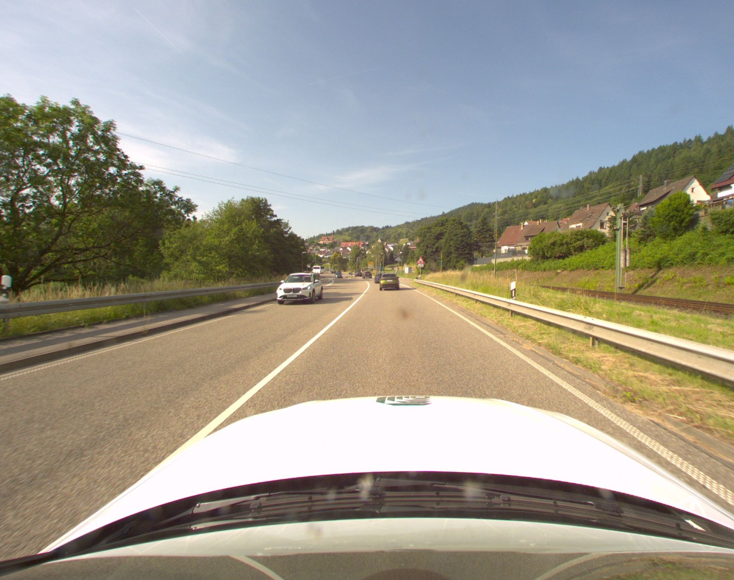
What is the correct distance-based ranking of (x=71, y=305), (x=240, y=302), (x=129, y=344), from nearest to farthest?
1. (x=129, y=344)
2. (x=71, y=305)
3. (x=240, y=302)

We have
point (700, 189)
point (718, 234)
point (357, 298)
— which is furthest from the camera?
point (700, 189)

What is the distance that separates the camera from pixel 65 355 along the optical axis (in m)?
7.27

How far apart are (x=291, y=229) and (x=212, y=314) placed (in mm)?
55558

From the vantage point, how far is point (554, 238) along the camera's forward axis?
49491 mm

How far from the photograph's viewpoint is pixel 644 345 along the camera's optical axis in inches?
159

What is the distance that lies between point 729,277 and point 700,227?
14.0 metres

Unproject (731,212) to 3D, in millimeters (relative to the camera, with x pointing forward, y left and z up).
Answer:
(23311, -29086, 6018)

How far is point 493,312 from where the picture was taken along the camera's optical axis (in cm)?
1024

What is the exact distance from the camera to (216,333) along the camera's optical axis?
925cm

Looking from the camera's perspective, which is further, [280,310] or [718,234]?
[718,234]

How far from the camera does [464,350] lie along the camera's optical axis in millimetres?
6270

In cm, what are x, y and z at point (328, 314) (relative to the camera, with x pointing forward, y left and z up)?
(1269, 140, -89)

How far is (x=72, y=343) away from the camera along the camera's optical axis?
7.49 metres

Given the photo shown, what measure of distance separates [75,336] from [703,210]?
45667mm

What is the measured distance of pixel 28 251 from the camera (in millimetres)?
21994

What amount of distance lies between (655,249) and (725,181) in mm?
19779

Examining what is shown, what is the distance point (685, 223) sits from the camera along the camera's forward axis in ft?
94.3

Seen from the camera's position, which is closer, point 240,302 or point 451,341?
point 451,341

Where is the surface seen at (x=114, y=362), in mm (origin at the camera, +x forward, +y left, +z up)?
(6465, 4481, -1265)

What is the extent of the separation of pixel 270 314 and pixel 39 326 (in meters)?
6.19

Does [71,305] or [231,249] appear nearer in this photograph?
[71,305]

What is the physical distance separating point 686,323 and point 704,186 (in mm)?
61048
